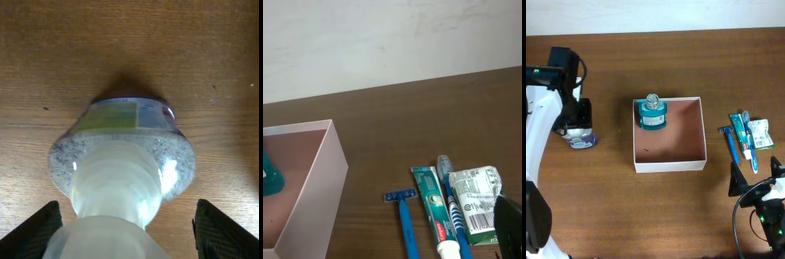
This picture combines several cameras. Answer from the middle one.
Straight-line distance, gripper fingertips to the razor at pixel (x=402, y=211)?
The distance separating the razor at pixel (x=402, y=211) from the fingertips is 19.1 cm.
